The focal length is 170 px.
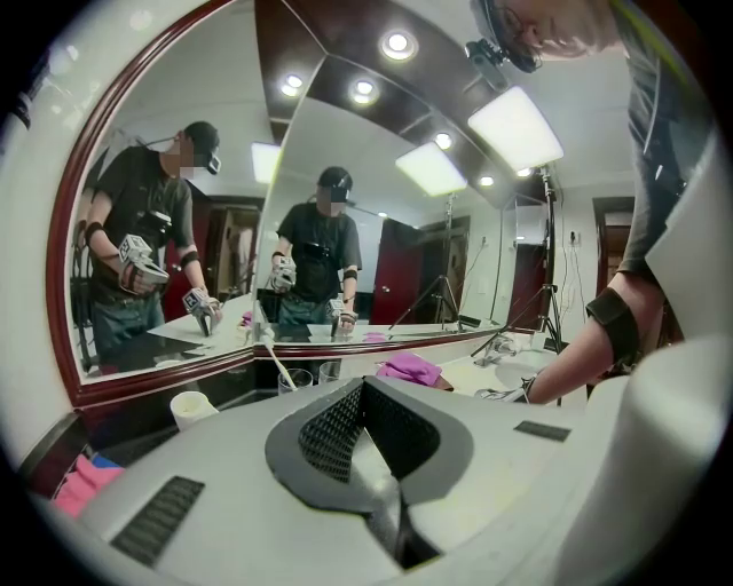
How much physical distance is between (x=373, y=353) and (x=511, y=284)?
152.4 cm

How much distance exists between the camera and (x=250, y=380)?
35.4cm

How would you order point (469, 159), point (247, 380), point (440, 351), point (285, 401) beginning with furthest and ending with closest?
1. point (469, 159)
2. point (440, 351)
3. point (247, 380)
4. point (285, 401)

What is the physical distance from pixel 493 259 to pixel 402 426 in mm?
1824

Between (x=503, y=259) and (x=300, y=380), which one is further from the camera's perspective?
(x=503, y=259)

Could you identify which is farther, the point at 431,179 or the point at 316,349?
the point at 431,179

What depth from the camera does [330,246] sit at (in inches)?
40.71

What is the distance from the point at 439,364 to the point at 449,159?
3.489 ft

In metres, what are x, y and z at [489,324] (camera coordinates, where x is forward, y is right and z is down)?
(1.281, 1.101, 0.302)

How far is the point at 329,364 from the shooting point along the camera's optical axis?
434 millimetres

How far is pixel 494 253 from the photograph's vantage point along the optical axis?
137.6cm

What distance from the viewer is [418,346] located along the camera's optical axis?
597 mm

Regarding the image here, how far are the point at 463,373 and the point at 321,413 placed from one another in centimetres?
76.0

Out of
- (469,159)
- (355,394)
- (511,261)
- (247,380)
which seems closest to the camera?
(355,394)

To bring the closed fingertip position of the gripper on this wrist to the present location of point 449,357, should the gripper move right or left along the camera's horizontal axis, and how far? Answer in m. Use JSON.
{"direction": "right", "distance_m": 0.389}

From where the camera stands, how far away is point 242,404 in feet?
1.018

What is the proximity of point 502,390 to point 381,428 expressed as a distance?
2.286ft

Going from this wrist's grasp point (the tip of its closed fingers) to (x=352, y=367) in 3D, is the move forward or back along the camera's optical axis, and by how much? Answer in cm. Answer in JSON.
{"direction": "forward", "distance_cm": 37.9}

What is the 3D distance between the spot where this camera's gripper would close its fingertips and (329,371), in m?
0.361

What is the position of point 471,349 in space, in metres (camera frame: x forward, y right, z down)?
(0.793, 0.573, 0.316)

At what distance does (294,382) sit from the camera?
360 millimetres

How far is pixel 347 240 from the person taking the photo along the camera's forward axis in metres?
1.059

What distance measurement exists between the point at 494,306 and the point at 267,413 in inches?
70.94

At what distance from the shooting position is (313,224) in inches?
39.00

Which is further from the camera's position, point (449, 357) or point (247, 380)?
point (449, 357)

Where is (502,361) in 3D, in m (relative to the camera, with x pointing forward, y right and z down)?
(0.741, 0.753, 0.386)

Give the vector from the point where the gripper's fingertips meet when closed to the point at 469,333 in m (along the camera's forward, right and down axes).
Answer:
(0.646, 0.516, 0.163)
